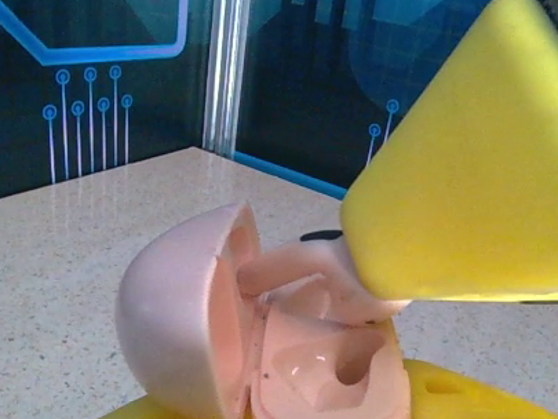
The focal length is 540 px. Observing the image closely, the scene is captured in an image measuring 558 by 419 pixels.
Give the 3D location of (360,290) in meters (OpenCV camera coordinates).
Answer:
(0.011, 0.011, 0.075)

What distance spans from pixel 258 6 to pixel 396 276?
0.776 metres

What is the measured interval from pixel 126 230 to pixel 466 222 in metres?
0.546

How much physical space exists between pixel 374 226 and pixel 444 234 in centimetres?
1.1

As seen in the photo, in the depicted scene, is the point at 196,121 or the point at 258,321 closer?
the point at 258,321

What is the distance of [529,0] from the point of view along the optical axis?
0.053m

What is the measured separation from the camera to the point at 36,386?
0.368 meters

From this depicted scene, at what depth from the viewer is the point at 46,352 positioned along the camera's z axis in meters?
0.398

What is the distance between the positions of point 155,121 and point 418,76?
36.8cm

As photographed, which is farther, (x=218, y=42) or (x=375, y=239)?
(x=218, y=42)

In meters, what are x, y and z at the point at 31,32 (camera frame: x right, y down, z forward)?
(-0.260, -0.187, 0.580)

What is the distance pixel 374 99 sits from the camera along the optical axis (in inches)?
28.34

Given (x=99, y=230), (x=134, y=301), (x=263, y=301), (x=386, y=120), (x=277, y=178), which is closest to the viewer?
(x=134, y=301)

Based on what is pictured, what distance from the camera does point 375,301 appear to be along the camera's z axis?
0.074 metres

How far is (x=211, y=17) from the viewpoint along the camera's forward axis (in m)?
0.787

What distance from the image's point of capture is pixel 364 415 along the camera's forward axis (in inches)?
2.40

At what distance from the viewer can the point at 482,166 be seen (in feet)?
0.186

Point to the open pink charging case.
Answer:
(327, 408)
